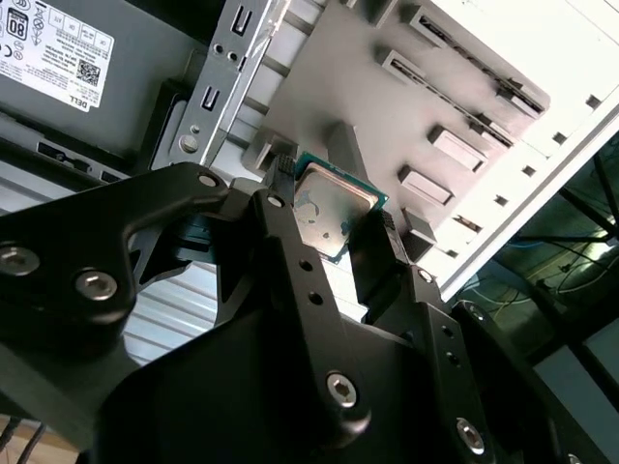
- Depth to the tray at (387, 116), please. Spell it out.
- thirty-five centimetres
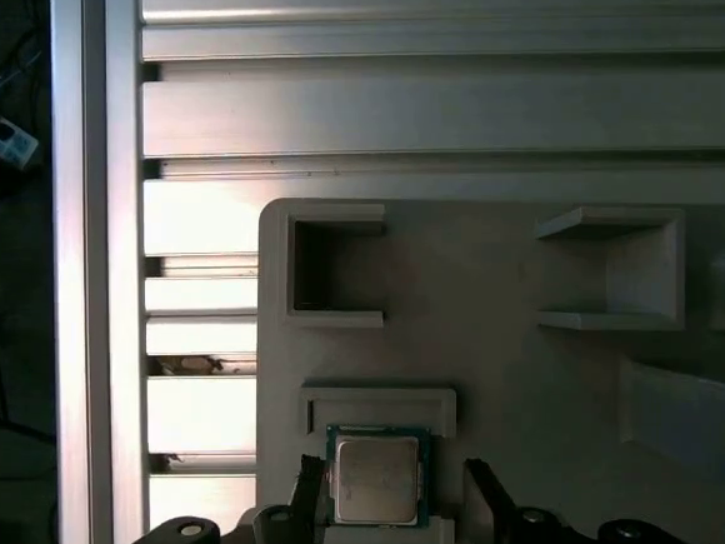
- Depth to point (16, 389), please. Spell it out.
- one hundred three centimetres
